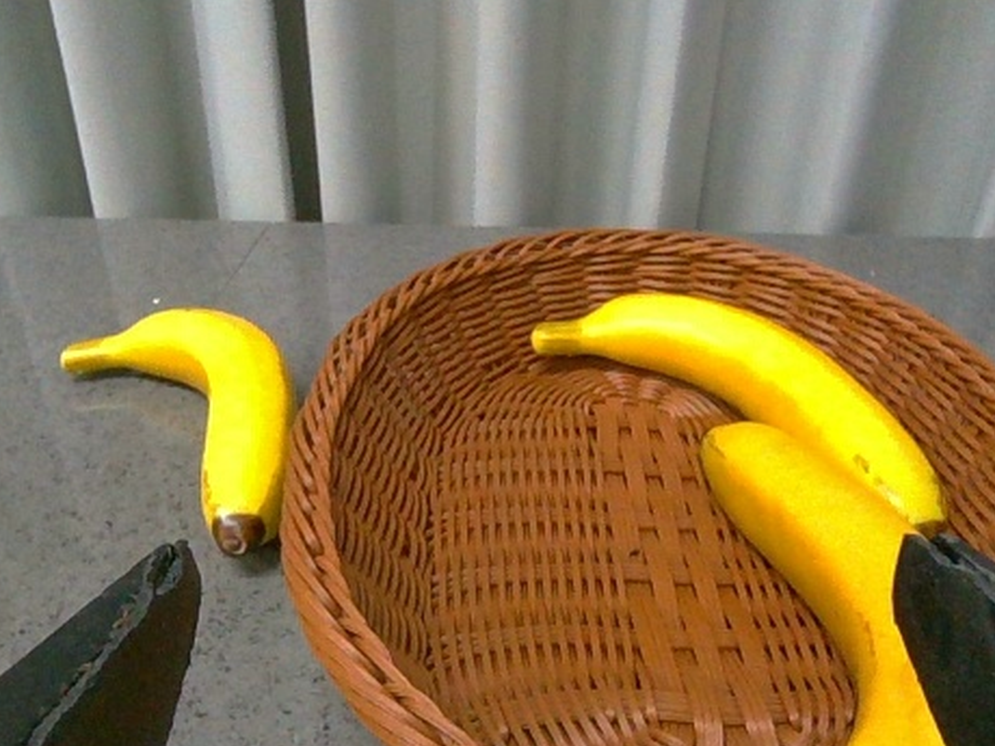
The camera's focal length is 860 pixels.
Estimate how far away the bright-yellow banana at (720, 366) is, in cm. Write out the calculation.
Physical span ≈ 15.8 cm
Edges: (596, 309), (928, 463)
Span in the image = sqrt((928 - 596)^2 + (463 - 309)^2) = 366 px
Distance = focal length * physical span / span in the image = 860 * 15.8 / 366 = 37.1 cm
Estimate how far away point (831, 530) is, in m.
0.272
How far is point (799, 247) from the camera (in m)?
0.626
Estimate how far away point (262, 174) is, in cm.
63.9
